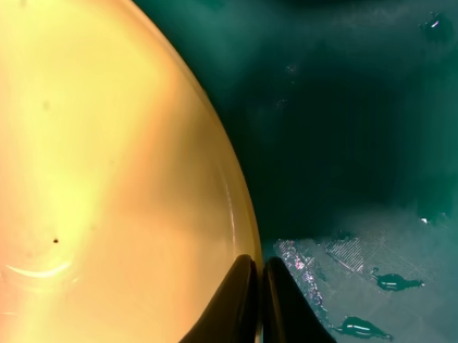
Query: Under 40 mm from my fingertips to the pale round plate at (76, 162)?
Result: No.
